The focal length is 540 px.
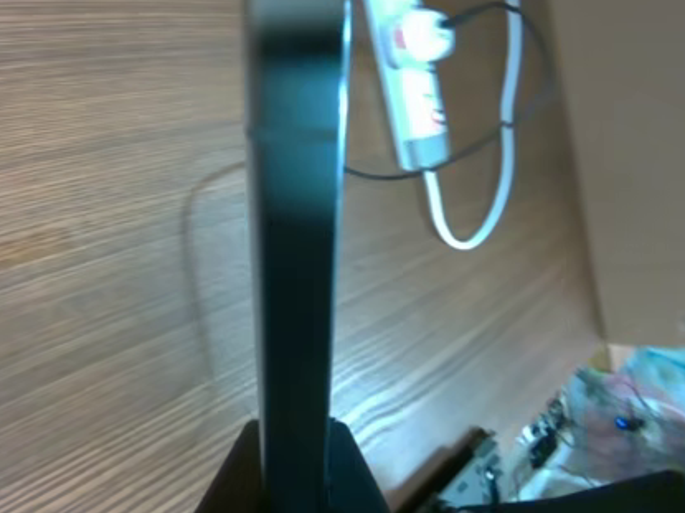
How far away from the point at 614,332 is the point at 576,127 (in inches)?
13.27

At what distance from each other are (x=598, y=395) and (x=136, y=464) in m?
2.620

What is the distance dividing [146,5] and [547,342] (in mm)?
657

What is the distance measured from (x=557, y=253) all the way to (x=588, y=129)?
199mm

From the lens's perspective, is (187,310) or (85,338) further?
(187,310)

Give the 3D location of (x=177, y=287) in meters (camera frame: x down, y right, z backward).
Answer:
(0.023, -0.120, -0.379)

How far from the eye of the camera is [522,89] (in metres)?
0.754

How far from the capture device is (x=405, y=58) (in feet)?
1.688

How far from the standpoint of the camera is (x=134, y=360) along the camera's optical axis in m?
0.355

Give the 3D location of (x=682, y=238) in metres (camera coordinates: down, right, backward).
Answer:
(-0.026, 0.483, -0.802)

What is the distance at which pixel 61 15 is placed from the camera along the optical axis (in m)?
0.329

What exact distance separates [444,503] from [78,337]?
1.327 ft

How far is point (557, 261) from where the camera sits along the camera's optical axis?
80.6 cm

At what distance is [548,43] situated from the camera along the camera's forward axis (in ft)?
2.678

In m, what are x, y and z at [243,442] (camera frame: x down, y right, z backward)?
(0.029, -0.015, -0.080)

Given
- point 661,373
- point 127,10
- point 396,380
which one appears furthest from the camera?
point 661,373

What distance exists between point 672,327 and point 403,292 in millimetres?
528

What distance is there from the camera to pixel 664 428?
2.287 meters

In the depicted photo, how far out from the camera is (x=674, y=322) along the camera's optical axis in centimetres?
84.5

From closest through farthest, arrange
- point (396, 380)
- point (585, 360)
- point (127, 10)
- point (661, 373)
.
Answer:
1. point (127, 10)
2. point (396, 380)
3. point (585, 360)
4. point (661, 373)

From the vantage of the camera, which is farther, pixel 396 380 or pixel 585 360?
pixel 585 360

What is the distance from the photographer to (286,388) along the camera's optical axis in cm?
6.1

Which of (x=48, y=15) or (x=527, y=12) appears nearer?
(x=48, y=15)
